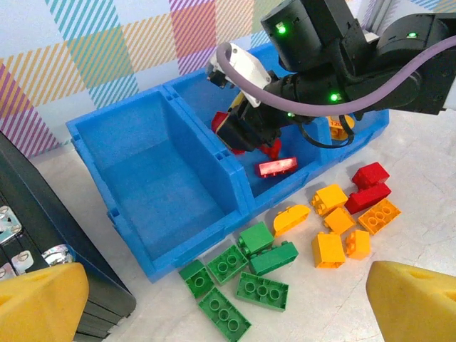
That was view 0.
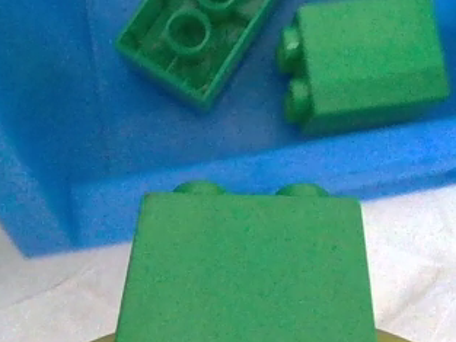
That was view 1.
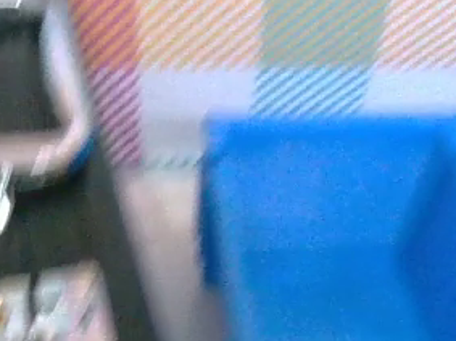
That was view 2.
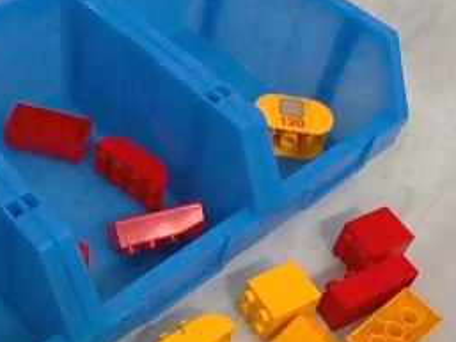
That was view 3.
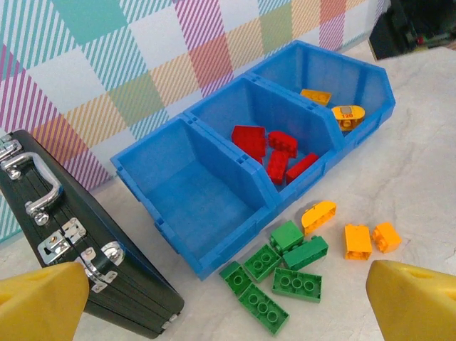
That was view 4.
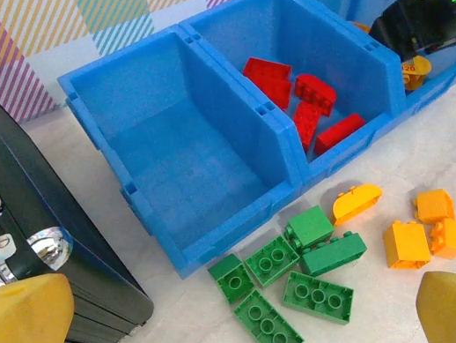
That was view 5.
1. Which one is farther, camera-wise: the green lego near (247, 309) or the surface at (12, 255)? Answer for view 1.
surface at (12, 255)
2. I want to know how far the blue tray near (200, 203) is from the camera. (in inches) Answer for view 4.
20
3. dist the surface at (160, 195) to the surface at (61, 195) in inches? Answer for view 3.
3
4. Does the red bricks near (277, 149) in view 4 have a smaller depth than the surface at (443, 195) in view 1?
No.
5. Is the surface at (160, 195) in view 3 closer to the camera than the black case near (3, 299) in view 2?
No.
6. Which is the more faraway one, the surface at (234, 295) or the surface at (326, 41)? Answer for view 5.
surface at (326, 41)
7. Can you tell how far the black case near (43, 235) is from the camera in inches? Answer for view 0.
8
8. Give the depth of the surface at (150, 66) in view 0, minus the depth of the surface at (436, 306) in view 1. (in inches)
13
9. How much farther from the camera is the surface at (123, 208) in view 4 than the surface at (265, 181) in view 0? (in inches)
3
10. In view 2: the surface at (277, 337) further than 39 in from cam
No.
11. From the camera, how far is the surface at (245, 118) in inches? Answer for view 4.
23
